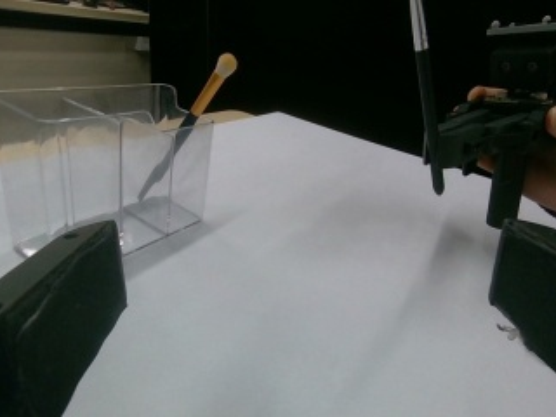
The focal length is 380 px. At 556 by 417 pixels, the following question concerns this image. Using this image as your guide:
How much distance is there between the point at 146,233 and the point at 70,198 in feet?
0.23

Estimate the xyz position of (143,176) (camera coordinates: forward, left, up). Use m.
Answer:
(0.242, 0.087, 0.021)

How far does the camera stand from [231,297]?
9.50 inches

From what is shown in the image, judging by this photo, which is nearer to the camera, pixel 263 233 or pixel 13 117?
pixel 13 117

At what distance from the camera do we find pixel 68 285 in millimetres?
67

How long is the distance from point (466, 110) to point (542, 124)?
0.05 m

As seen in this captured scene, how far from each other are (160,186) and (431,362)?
205mm

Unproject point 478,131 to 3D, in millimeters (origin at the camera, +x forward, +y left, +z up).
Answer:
(249, -131, 51)

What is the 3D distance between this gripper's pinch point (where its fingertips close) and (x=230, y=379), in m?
0.11

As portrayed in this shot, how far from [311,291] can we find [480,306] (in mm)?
131

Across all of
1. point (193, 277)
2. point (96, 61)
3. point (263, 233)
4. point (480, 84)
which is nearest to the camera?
point (193, 277)

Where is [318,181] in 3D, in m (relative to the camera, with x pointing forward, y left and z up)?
(0.444, -0.048, 0.032)

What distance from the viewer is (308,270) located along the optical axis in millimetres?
284

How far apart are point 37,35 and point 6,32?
4.07 inches

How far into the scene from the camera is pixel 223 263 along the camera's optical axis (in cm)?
27.1

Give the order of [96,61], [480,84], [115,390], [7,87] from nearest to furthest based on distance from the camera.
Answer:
[115,390] < [480,84] < [7,87] < [96,61]

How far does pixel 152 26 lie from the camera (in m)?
1.28

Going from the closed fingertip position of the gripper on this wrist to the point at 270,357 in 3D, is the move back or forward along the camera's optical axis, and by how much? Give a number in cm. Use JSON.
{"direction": "forward", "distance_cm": 9.1}

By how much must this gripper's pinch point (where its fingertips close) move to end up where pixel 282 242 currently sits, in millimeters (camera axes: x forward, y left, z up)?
(198, 4, -21)

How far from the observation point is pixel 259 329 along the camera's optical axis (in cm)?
22.2

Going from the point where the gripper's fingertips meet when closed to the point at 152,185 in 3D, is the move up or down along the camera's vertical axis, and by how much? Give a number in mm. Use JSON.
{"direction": "up", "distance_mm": 23}

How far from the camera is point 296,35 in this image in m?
1.33

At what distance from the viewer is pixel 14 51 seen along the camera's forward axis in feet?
4.27

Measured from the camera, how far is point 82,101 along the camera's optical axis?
245 mm

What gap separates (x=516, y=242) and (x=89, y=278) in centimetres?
8.9

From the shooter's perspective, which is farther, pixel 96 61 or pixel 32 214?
pixel 96 61

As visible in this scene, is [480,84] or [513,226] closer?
[513,226]
